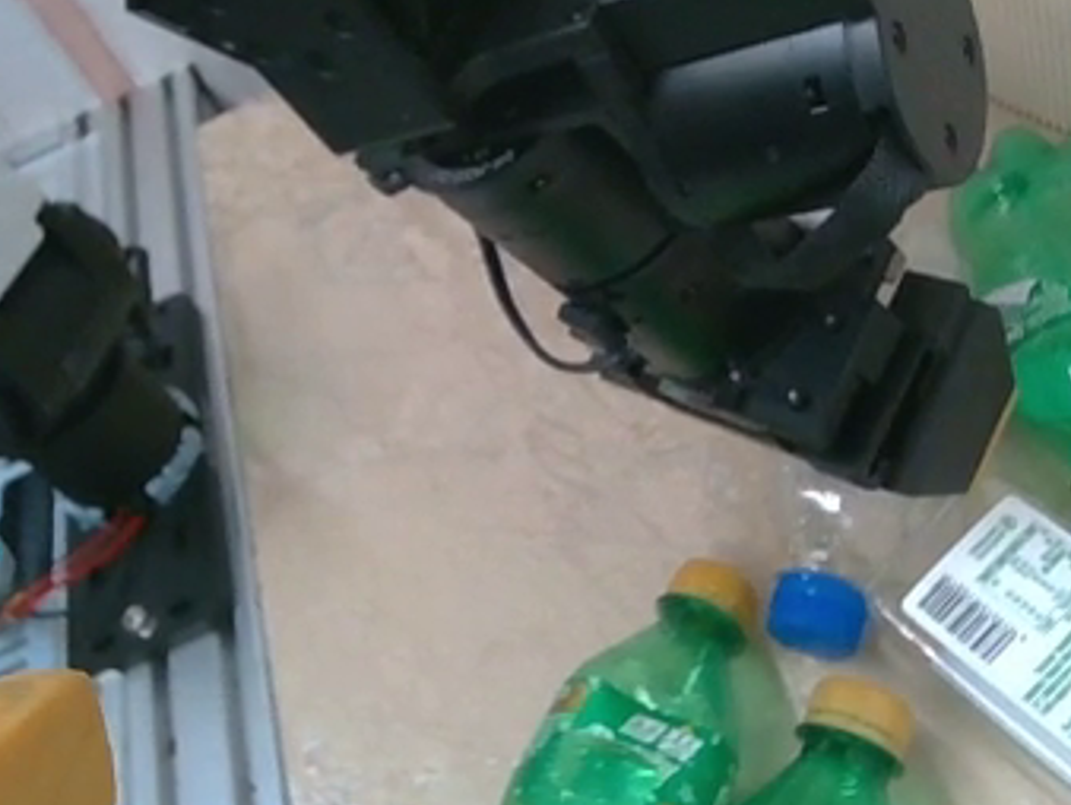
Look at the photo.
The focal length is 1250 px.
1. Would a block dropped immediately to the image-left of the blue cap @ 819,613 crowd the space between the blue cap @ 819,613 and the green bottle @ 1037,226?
no
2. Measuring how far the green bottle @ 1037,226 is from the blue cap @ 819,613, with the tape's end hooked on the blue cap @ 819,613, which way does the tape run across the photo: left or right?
right
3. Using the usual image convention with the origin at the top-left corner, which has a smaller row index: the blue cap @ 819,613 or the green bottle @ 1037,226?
the green bottle
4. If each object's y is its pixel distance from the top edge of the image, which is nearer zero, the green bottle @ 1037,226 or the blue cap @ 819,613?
the green bottle
